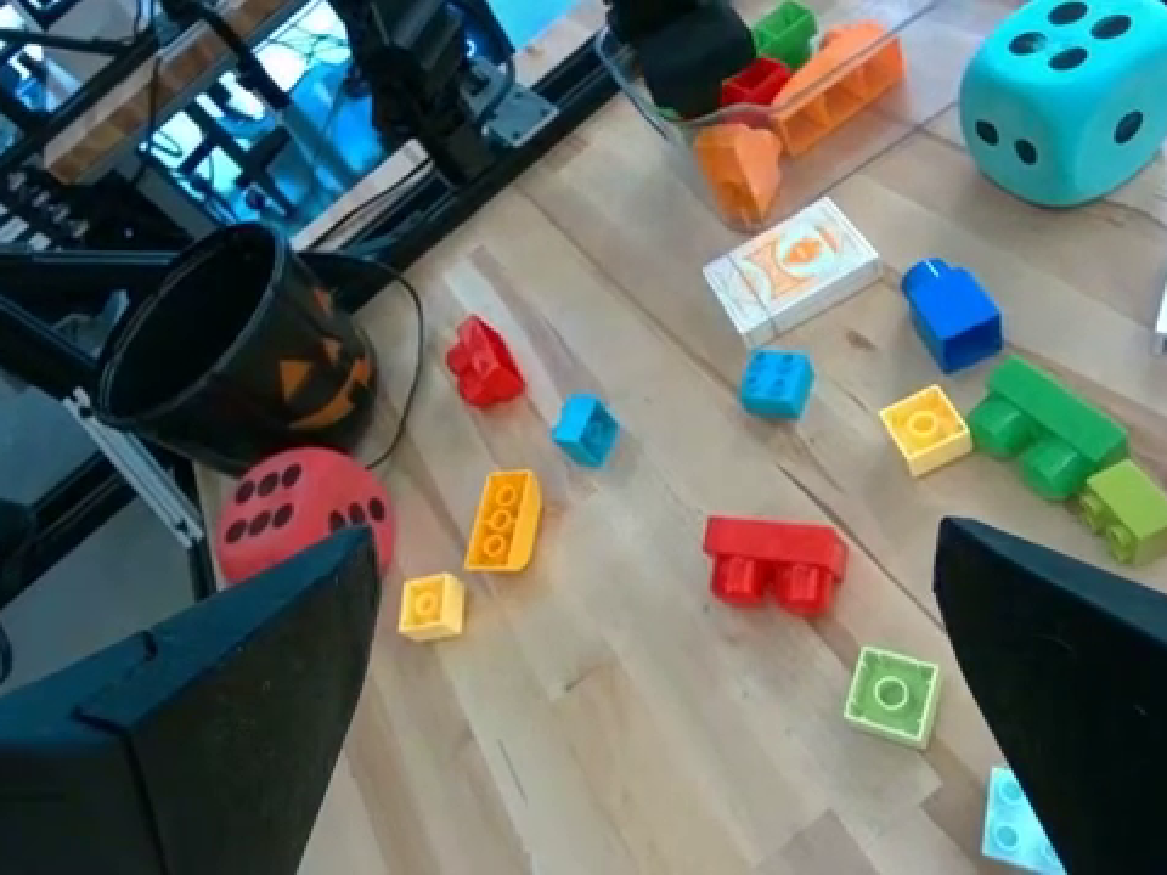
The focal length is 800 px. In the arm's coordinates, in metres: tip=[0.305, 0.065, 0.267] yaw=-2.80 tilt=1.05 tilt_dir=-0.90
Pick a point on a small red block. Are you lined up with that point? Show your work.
Small red block: pixel (485, 365)
Where the gripper would land if it went straight down: (977, 834)
Offset right in the image: about -0.236 m
Offset up in the image: about 0.300 m
Image right, in the arm's axes = (cos(yaw), sin(yaw)) = (cos(-2.80), sin(-2.80)) = (-0.942, -0.335)
Image up, in the arm's axes = (-sin(yaw), cos(yaw)) = (0.335, -0.942)
Move = offset right * image right + offset up * image up = -0.236 * (-0.942, -0.335) + 0.300 * (0.335, -0.942) = (0.323, -0.204) m
New position = tip + move = (0.305, 0.065) + (0.323, -0.204) = (0.628, -0.139) m
Distance to move = sqrt(0.323^2 + (-0.204)^2) = 0.382 m
Lined up (within 0.02 m)? 0.382 >= 0.02, so no
